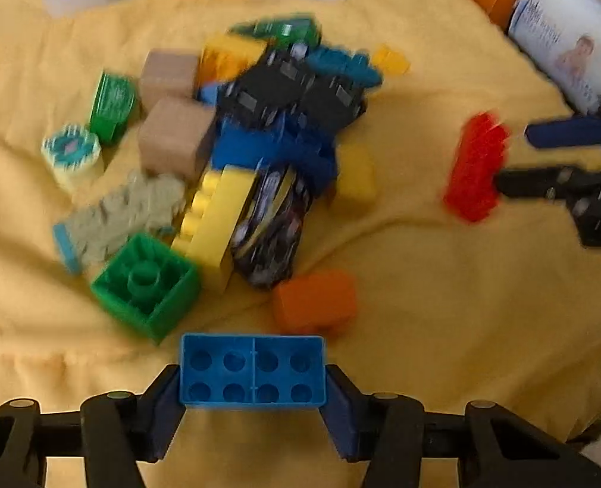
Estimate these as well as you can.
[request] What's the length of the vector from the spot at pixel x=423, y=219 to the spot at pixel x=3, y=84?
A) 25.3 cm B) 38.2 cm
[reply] A
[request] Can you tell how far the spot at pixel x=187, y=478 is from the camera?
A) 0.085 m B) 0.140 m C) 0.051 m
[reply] B
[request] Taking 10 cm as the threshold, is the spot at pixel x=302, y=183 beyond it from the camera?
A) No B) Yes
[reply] B
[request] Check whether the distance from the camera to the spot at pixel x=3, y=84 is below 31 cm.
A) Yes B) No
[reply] A
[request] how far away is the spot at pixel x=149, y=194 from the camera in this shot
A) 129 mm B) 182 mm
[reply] B
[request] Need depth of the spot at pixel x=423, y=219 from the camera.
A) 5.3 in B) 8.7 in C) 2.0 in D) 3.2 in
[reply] B
